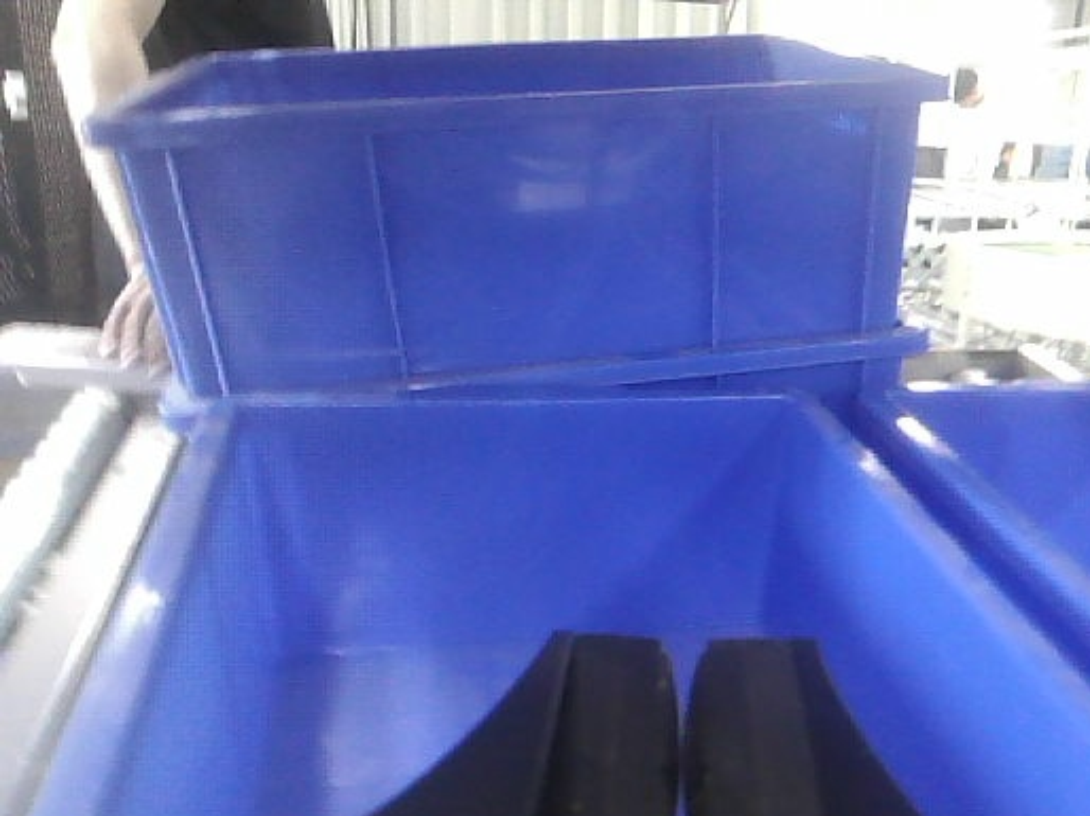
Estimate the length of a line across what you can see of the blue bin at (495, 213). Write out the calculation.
True span ≈ 42.4 cm
Edge pixels: (142, 228), (905, 197)
Span in pixels = √((905 − 142)² + (228 − 197)²) = 764 px
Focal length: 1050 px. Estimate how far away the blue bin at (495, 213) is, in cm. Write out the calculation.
Distance = focal length × true span ÷ span in pixels = 1050 × 42.4 ÷ 764 = 58.3 cm
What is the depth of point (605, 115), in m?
0.57
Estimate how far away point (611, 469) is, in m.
0.63
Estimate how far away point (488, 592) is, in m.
0.64
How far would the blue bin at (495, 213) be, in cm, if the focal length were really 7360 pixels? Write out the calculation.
Distance = focal length × true span ÷ span in pixels = 7360 × 42.4 ÷ 764 = 408.5 cm
